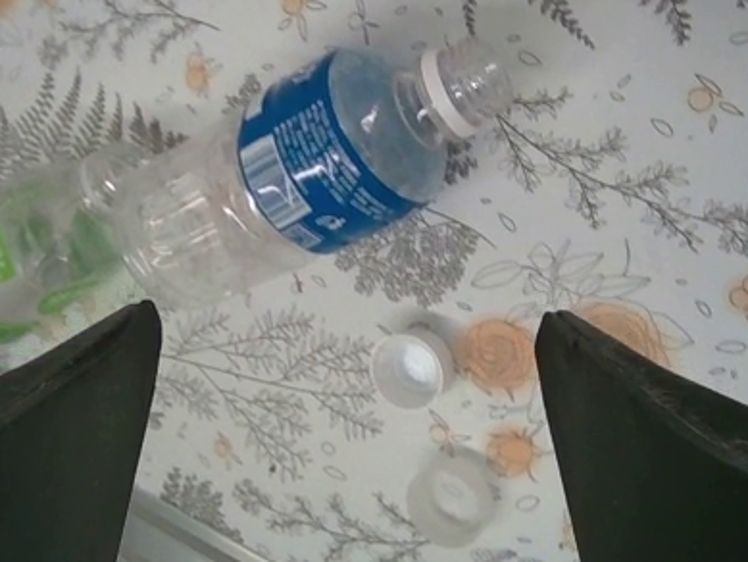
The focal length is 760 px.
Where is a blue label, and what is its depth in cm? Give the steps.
Pixel: (308, 179)
Endpoints: (271, 88), (356, 239)
Size in the image = √((356 − 271)² + (239 − 88)²) = 173 px
Real size ≈ 6.0 cm
Distance = focal length × real size ÷ size in the image = 760 × 6.0 ÷ 173 = 26.4 cm
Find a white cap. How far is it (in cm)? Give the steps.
Pixel: (450, 501)
Endpoints: (425, 470), (483, 528)
Size in the image = √((483 − 425)² + (528 − 470)²) = 82 px
Real size ≈ 3.2 cm
Distance = focal length × real size ÷ size in the image = 760 × 3.2 ÷ 82 = 29.7 cm
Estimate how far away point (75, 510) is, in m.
0.105
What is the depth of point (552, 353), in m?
0.135
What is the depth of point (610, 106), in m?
0.256
